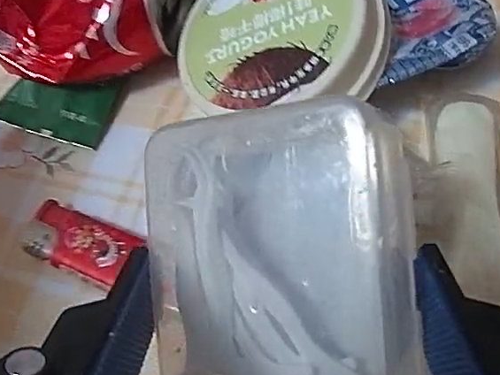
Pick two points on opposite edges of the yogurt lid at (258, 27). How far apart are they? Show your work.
Real span ≈ 8.6 cm
Edges: (180, 35), (389, 15)
Span in the image = √((389 − 180)² + (35 − 15)²) = 210 px
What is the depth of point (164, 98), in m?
0.235
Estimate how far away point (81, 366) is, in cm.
7.6
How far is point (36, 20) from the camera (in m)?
0.232
